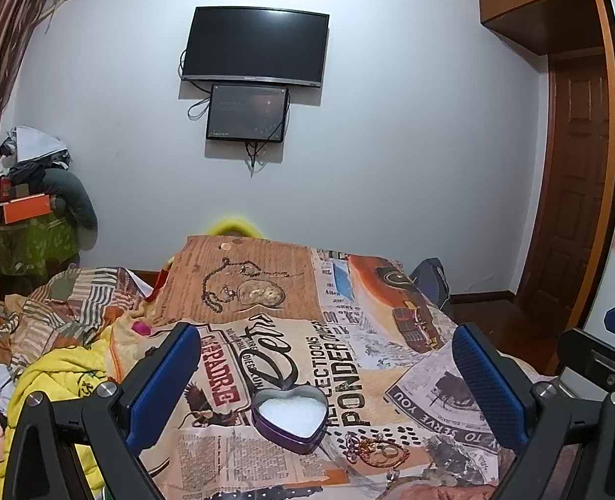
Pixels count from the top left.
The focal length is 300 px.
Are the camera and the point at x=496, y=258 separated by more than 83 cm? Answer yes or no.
Yes
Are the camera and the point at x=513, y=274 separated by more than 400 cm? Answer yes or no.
No
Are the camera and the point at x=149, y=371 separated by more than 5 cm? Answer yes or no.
Yes
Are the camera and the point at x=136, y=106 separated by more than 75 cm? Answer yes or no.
Yes
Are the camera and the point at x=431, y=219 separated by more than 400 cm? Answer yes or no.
No
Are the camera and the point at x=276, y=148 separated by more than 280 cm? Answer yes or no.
No
